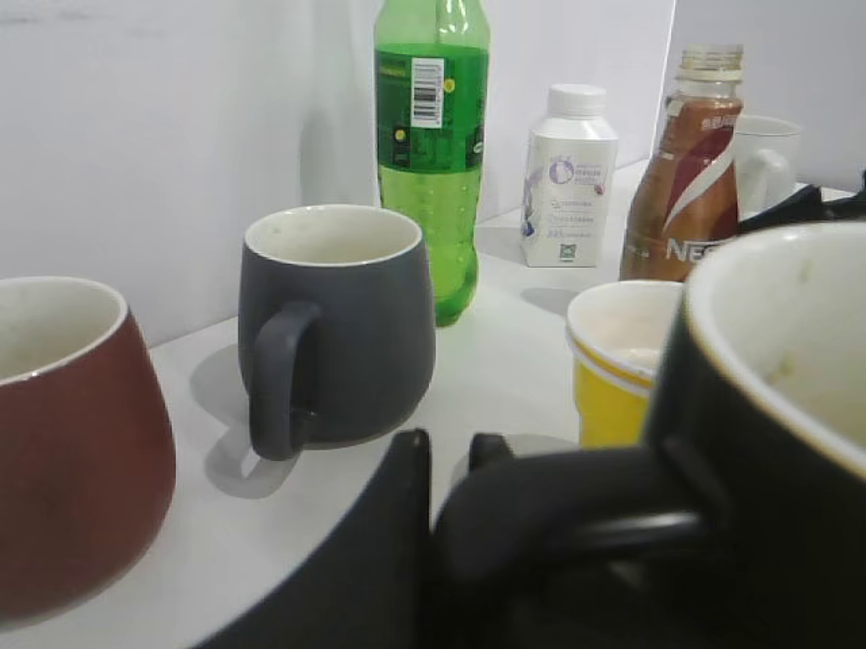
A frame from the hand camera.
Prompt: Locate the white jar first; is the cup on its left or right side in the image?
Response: Left

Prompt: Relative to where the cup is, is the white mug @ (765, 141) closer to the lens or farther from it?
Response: Farther

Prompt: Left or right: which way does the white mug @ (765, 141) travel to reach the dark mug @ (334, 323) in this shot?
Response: Left

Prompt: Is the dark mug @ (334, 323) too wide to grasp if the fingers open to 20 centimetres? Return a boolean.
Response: False

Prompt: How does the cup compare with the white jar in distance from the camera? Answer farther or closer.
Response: Closer

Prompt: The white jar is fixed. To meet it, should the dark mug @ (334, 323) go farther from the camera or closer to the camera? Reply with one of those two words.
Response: Farther

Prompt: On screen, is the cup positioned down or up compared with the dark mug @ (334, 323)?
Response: Down

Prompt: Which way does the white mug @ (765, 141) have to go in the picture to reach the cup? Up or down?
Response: Down

